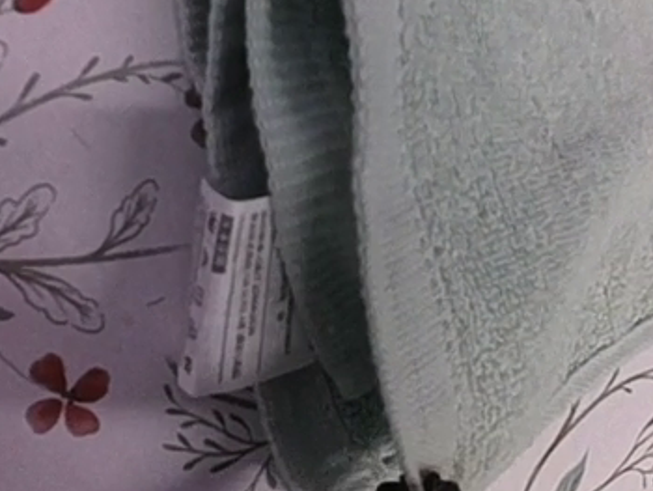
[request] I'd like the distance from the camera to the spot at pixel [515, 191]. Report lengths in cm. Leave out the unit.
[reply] 12.3
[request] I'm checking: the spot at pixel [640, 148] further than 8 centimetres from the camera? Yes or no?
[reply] yes
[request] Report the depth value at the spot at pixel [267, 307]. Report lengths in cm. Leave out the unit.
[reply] 10.1
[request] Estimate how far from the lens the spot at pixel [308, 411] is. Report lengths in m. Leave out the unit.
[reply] 0.114
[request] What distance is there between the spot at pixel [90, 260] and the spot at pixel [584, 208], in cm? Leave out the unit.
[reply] 10.3
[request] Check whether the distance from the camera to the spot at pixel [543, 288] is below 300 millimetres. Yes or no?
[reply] yes
